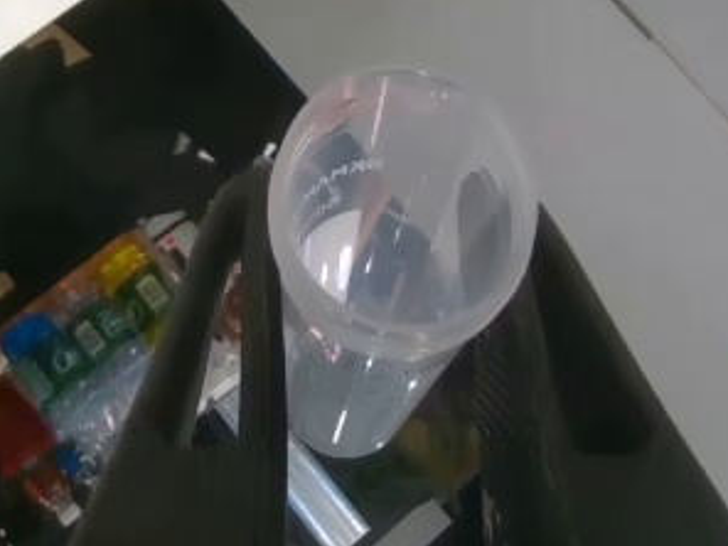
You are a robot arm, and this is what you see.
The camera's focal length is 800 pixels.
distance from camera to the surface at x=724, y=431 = 484mm.
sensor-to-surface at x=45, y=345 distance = 888mm.
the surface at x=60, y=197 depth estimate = 888mm.
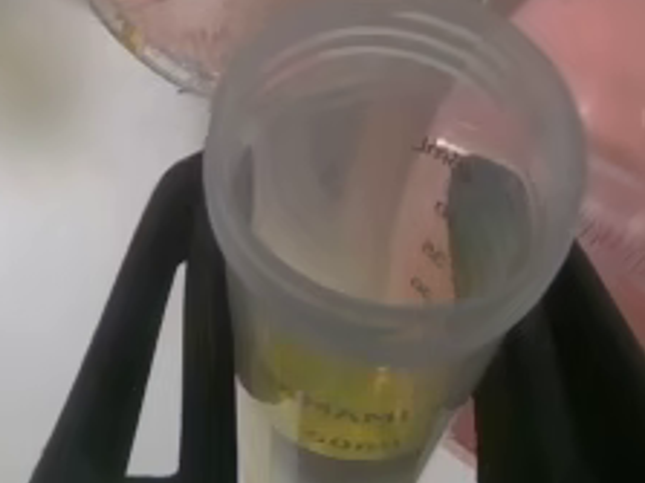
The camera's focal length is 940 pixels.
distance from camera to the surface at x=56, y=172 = 238mm.
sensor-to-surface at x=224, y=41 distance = 247mm.
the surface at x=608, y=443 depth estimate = 85mm.
